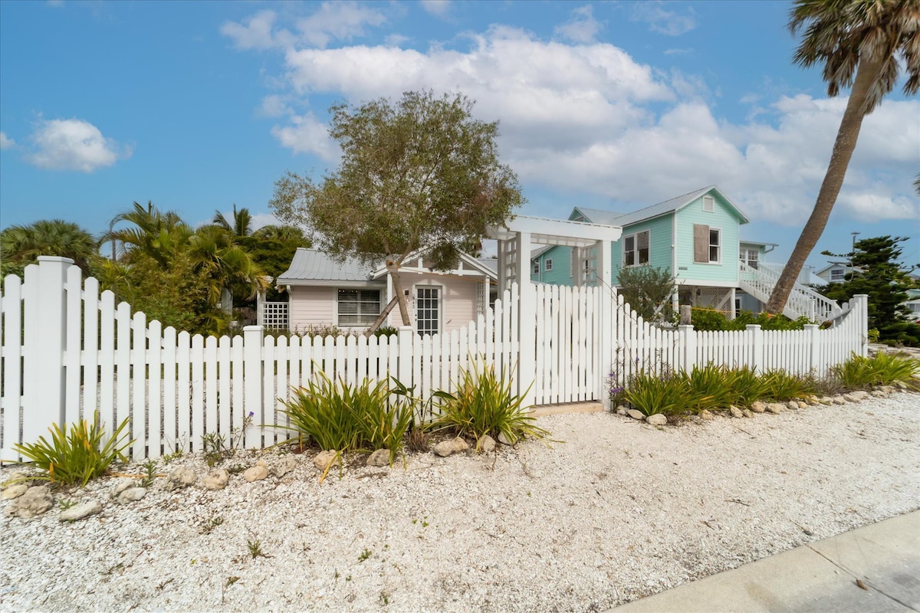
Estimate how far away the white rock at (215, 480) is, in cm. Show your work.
Edges: (202, 479), (228, 478)
Physical span ≈ 20.5 cm
Apparent span = √((228 − 202)² + (479 − 478)²) = 26 px
Focal length ≈ 440 px
Distance from the camera = focal length × physical span ÷ apparent span = 440 × 20.5 ÷ 26 = 346.9 cm
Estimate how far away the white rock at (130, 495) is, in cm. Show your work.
Edges: (115, 499), (146, 491)
Physical span ≈ 23.1 cm
Apparent span = √((146 − 115)² + (499 − 491)²) = 32 px
Distance from the camera = focal length × physical span ÷ apparent span = 440 × 23.1 ÷ 32 = 317.6 cm
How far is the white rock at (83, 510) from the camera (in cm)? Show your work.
Edges: (59, 518), (101, 504)
Physical span ≈ 30.6 cm
Apparent span = √((101 − 59)² + (518 − 504)²) = 44 px
Distance from the camera = focal length × physical span ÷ apparent span = 440 × 30.6 ÷ 44 = 306.0 cm
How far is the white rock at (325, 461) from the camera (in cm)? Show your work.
Edges: (314, 466), (336, 451)
Physical span ≈ 22.9 cm
Apparent span = √((336 − 314)² + (466 − 451)²) = 27 px
Distance from the camera = focal length × physical span ÷ apparent span = 440 × 22.9 ÷ 27 = 373.2 cm
